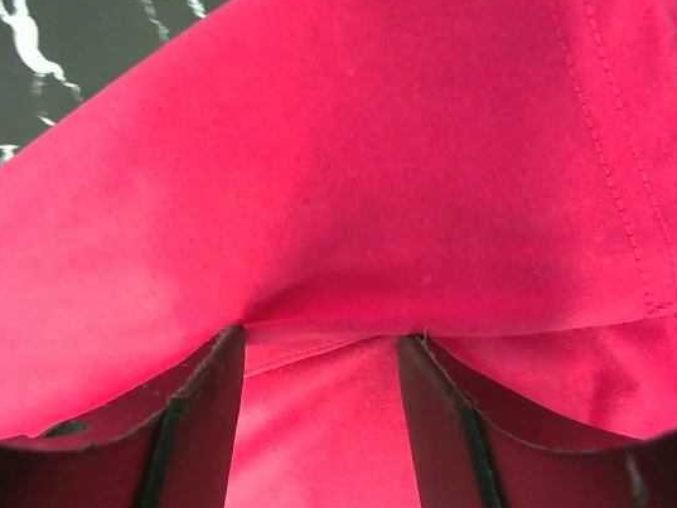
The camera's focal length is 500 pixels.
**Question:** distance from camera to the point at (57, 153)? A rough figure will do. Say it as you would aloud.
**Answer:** Sixteen centimetres

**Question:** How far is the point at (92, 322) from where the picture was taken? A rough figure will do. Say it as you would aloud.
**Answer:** Seventeen centimetres

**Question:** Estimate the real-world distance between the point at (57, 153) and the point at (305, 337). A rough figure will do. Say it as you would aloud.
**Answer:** Ten centimetres

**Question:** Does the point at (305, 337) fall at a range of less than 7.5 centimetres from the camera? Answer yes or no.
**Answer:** No

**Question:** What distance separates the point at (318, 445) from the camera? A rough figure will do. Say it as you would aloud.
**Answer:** Sixteen centimetres

